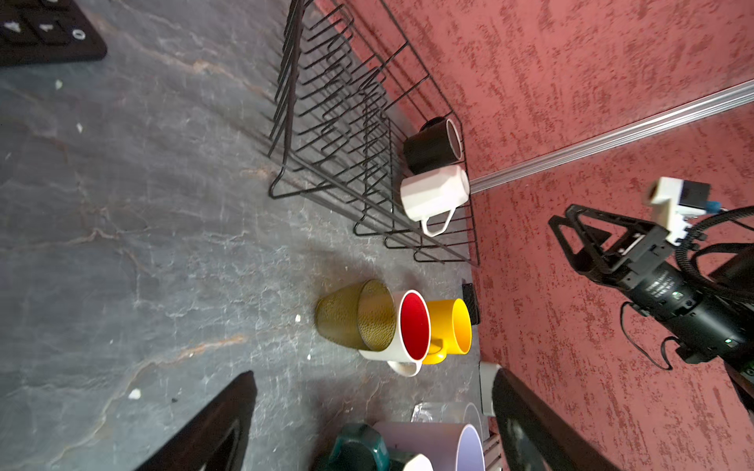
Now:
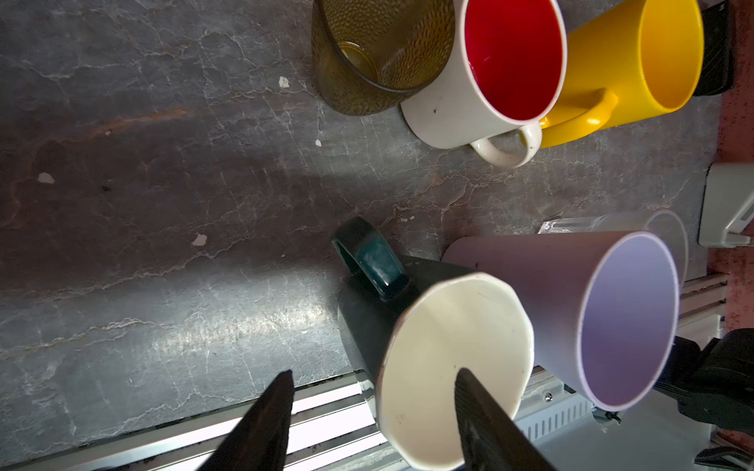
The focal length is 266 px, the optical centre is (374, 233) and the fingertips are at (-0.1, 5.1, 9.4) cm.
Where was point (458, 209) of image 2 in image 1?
[374, 400]
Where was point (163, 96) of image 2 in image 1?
[233, 328]
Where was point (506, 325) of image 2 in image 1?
out of view
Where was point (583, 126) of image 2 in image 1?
[437, 358]
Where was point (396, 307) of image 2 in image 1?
out of view
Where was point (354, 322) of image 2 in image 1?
out of view
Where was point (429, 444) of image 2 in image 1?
out of view
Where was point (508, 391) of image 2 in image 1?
out of view
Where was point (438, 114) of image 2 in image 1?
[380, 352]
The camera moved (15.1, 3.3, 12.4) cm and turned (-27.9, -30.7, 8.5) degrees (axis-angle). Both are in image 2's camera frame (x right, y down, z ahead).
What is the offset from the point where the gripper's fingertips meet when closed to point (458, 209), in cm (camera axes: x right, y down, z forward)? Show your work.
Same point in image 1: (374, 400)
Lens distortion: small
Corrected for the turn = (374, 400) rotated by (27.9, 30.7, -8.5) degrees = (537, 251)
Shift in x = 537 - 458 = 79 px
Pixels from centre = 537 - 374 = 163 px
Depth = (focal length * move right - pixels from centre * move ahead) / shift = (266 * 15.1 - 163 * 12.4) / 79 = (4016.6 - 2021.2) / 79 = 1995.4 / 79 = 25.3 cm
Right of the camera ≈ 8.0 cm
Down from the camera ≈ -2.1 cm
From the fingertips = (right, down, depth) - fingertips = (8.0, -2.1, 25.3) - (-0.1, 5.1, 9.4) = (8.1, -7.2, 15.9) cm
Between the fingers? no
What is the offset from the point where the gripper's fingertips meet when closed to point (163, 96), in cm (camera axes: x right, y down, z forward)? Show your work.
Same point in image 1: (233, 328)
Lens distortion: small
Corrected for the turn = (233, 328) rotated by (27.9, 30.7, -8.5) degrees = (396, 196)
Shift in x = 396 - 163 = 233 px
Pixels from centre = 396 - 374 = 22 px
Depth = (focal length * move right - pixels from centre * move ahead) / shift = (266 * 15.1 - 22 * 12.4) / 233 = (4016.6 - 272.8) / 233 = 3743.8 / 233 = 16.1 cm
Right of the camera ≈ -12.8 cm
Down from the camera ≈ -7.8 cm
From the fingertips = (right, down, depth) - fingertips = (-12.8, -7.8, 16.1) - (-0.1, 5.1, 9.4) = (-12.7, -12.9, 6.7) cm
Between the fingers? no
